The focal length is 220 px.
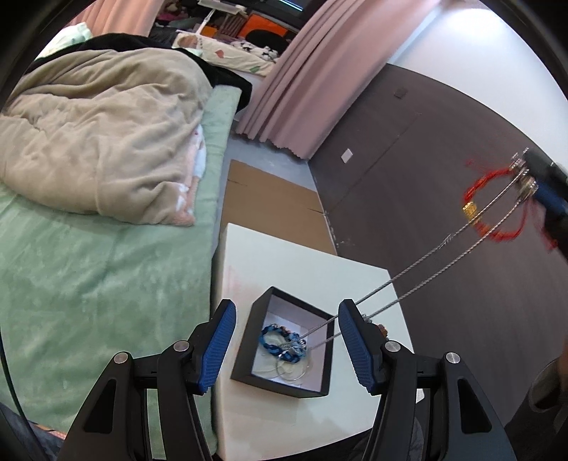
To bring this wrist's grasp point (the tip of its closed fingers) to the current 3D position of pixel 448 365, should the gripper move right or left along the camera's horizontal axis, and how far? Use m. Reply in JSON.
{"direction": "right", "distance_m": 0.062}

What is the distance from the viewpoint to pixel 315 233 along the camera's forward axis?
4.202ft

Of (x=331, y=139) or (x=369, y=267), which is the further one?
(x=331, y=139)

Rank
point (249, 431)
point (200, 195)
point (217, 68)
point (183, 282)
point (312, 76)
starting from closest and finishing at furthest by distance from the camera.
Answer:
point (249, 431) → point (183, 282) → point (200, 195) → point (217, 68) → point (312, 76)

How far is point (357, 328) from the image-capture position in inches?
3.44

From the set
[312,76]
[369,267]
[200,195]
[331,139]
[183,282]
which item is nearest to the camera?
[183,282]

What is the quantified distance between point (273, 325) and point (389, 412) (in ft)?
0.814

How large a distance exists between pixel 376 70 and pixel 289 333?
5.878 feet

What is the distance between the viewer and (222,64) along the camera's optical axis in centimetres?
108.6

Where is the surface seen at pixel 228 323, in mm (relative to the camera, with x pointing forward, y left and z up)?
(101, 28, -38)

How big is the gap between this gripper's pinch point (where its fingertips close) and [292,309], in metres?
0.167

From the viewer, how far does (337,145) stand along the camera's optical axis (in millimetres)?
1515

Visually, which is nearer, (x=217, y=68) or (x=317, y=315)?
(x=317, y=315)

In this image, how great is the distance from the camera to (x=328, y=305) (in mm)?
377

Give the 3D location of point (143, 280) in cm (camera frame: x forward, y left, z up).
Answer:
(23.4, 18.1, -4.4)

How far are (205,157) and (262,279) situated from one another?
0.314 metres

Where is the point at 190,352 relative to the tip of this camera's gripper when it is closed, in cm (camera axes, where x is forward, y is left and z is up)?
(-6.0, 3.6, -0.6)

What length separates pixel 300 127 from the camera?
151.7cm

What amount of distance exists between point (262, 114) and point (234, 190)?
68.3 centimetres

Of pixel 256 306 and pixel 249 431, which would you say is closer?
pixel 249 431

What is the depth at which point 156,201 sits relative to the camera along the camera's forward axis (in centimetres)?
27.9

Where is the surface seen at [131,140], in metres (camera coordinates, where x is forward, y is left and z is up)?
(0.253, 0.245, 0.169)

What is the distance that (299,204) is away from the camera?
1.381 metres

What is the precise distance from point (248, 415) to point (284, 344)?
0.359ft

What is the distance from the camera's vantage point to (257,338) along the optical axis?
0.216m

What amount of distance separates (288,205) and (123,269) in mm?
1146

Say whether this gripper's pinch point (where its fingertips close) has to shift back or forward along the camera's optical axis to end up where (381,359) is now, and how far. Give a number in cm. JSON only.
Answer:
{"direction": "back", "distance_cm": 6.1}
